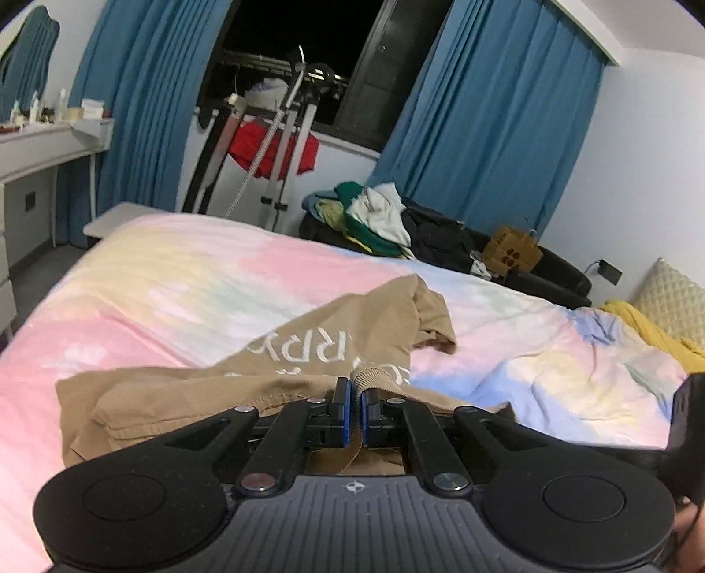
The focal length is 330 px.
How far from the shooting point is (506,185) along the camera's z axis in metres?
1.973

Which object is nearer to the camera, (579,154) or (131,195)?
(131,195)

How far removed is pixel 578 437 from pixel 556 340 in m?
0.392

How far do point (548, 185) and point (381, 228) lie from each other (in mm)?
1531

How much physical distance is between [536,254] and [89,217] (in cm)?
277.0

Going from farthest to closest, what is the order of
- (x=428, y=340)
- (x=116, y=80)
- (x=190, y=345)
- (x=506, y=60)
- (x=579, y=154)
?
(x=579, y=154) > (x=506, y=60) > (x=116, y=80) > (x=428, y=340) > (x=190, y=345)

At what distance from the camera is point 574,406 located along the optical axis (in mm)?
480

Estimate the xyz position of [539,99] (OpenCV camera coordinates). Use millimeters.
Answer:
(1224, -1386, 1677)

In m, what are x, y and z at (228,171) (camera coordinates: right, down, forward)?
(-0.701, -0.719, 1.599)

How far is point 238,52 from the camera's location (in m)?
1.627

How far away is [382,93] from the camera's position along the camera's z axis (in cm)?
176.4

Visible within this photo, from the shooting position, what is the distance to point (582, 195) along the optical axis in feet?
6.109

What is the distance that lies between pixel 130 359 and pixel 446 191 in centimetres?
198.9

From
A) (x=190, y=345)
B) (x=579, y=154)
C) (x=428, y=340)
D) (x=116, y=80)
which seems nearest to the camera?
(x=190, y=345)

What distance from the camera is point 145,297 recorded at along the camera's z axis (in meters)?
0.343

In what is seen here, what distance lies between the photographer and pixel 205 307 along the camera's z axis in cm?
37.2

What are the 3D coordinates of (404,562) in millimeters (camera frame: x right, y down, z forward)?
(8, 42, 42)

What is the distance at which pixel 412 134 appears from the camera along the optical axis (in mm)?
1669

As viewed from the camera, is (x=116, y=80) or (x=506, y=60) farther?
(x=506, y=60)

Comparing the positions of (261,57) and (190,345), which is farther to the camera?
(261,57)

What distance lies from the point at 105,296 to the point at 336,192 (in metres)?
1.469

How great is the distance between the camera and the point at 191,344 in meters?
0.310

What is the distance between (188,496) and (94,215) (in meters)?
2.106
